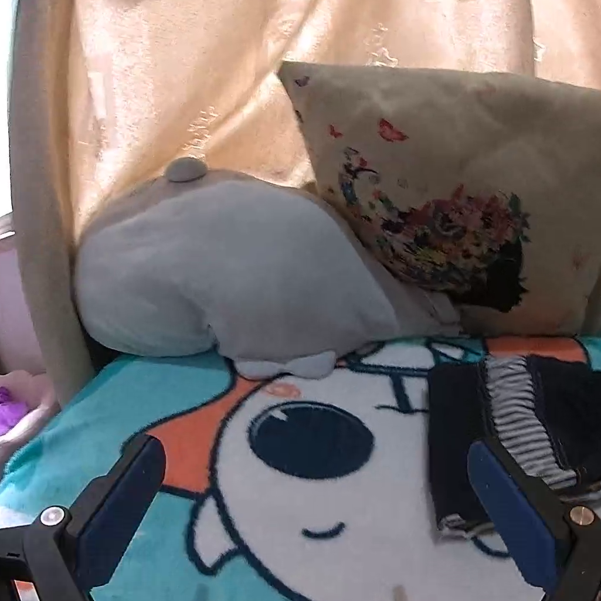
camera depth of the beige curtain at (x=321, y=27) (centimetres): 35.6
the grey plush toy width, estimated (centimetres): 19.7
the blanket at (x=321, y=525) vs the grey plush toy nearer: blanket
